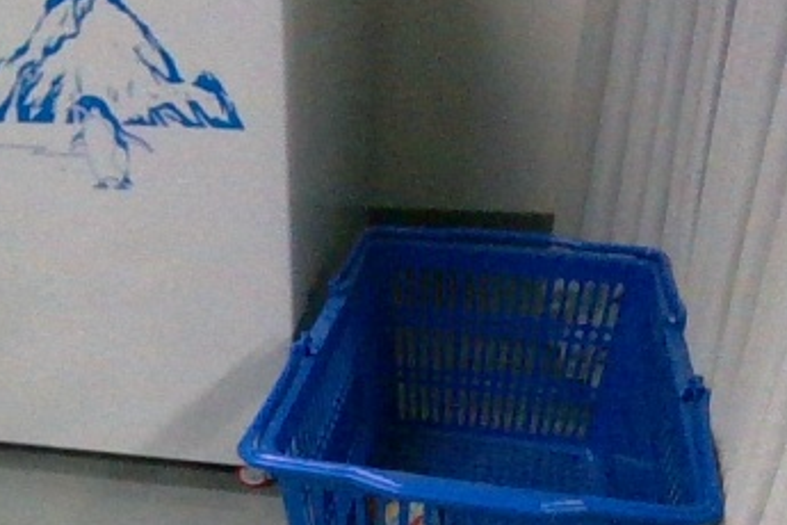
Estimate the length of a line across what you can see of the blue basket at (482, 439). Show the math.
Actual size ~ 33.3 cm
Edges: (249, 430), (720, 489)
Apparent size = sqrt((720 - 249)**2 + (489 - 430)**2) = 475 px
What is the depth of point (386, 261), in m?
0.984
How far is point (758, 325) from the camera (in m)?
0.571
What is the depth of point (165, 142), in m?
0.773
